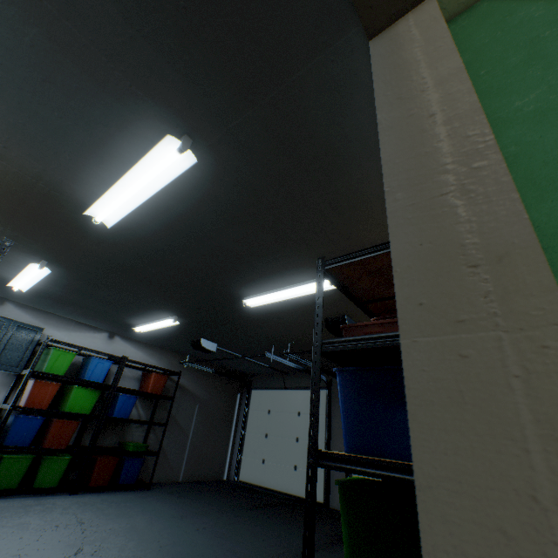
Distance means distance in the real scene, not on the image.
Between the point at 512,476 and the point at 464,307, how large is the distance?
0.21 meters

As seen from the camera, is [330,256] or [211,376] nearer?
[330,256]

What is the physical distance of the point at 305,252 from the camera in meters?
2.42

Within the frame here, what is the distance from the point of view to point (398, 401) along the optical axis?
1.22 meters

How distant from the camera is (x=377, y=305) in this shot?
2.04 metres

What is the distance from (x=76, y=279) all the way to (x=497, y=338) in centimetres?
416

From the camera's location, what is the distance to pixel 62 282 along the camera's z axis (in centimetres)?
357

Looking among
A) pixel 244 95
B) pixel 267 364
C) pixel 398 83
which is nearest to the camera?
pixel 398 83

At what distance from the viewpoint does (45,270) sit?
125 inches

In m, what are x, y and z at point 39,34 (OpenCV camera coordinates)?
(-1.04, -1.06, 1.21)

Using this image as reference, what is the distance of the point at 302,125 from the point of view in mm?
1438

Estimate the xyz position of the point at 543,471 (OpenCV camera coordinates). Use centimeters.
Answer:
(28, 20, 30)

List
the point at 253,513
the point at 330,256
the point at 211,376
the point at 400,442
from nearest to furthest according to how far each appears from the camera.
the point at 400,442
the point at 330,256
the point at 253,513
the point at 211,376

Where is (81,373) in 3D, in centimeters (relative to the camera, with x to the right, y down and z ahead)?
(-330, 158, 466)

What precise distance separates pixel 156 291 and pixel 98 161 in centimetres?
198

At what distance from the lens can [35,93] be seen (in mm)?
1447

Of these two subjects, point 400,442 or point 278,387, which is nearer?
point 400,442

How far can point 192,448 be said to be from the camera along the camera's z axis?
623 centimetres

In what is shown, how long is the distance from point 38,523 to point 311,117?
4.54 metres

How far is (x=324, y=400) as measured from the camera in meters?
6.17

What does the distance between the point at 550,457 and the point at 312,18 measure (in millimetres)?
1427

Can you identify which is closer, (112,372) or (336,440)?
(112,372)

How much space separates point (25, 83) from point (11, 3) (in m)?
0.36
